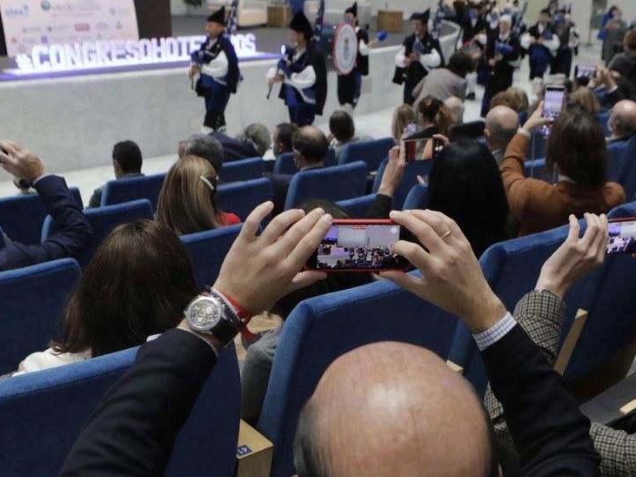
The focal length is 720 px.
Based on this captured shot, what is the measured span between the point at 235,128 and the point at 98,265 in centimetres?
640

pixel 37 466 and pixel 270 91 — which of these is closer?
pixel 37 466

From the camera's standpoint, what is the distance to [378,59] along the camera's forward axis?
950 centimetres

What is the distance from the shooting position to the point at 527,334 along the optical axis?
0.94 meters

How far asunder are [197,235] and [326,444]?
1802mm

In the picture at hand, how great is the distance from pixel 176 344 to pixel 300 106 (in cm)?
673

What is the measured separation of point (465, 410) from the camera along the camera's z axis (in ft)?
2.07

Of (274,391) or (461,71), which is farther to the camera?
(461,71)

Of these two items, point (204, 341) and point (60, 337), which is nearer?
point (204, 341)

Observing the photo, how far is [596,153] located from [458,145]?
0.59 m

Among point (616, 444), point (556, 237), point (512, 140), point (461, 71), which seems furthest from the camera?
point (461, 71)

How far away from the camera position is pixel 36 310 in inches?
80.9

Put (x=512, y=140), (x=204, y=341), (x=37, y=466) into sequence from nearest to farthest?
(x=204, y=341)
(x=37, y=466)
(x=512, y=140)

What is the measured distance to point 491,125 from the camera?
11.9ft

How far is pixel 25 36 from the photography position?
7.89m

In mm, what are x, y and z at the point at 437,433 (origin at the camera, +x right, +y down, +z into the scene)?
(102, 166, 607)

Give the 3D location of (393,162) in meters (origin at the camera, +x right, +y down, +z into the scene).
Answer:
(0.27, -0.27, 2.55)

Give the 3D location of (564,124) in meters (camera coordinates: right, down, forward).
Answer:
(0.89, -0.42, 2.55)

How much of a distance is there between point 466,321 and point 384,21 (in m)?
15.7

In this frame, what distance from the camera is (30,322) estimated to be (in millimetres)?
2067

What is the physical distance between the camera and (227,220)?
112 inches

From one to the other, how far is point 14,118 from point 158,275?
5316 millimetres

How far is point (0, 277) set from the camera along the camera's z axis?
1952mm
